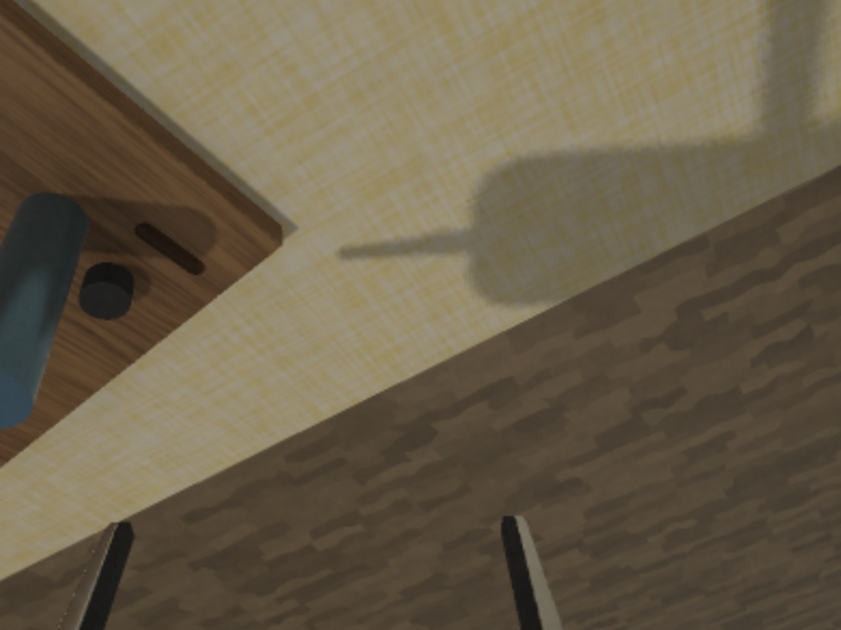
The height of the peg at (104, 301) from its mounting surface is 0.009 metres.
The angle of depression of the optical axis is 46°.
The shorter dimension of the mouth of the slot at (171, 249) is 0.006 metres.
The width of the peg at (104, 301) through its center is 0.014 metres.
